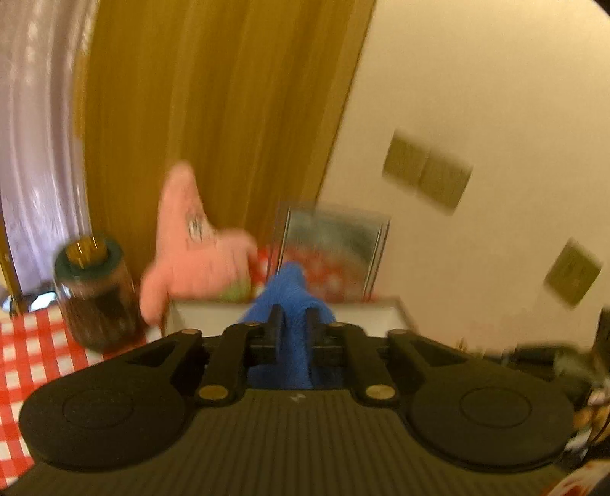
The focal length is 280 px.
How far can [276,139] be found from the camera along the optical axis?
1.649 ft

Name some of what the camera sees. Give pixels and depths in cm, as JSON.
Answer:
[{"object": "dark jar", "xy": [95, 298], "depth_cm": 28.6}, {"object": "blue towel", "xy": [292, 301], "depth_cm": 14.0}]

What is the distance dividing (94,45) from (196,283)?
13.81 inches

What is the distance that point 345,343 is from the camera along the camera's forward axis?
8.9cm

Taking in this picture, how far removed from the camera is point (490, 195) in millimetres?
392

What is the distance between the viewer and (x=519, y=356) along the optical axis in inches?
8.46

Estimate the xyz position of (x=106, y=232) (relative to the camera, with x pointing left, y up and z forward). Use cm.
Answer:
(29.9, 1.5, 37.2)

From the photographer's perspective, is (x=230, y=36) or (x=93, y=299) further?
(x=230, y=36)

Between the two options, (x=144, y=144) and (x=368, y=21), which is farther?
(x=368, y=21)

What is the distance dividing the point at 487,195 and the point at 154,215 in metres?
0.551

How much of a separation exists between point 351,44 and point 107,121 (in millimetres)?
469

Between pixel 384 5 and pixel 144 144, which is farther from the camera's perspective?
pixel 384 5

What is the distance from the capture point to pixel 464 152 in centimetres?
41.1

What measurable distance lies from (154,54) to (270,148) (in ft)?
0.908

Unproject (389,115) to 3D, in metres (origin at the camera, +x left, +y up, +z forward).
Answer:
(-0.182, 0.250, 0.501)

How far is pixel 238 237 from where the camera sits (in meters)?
0.482

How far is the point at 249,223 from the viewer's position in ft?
1.910

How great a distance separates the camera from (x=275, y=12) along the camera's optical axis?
0.338 meters
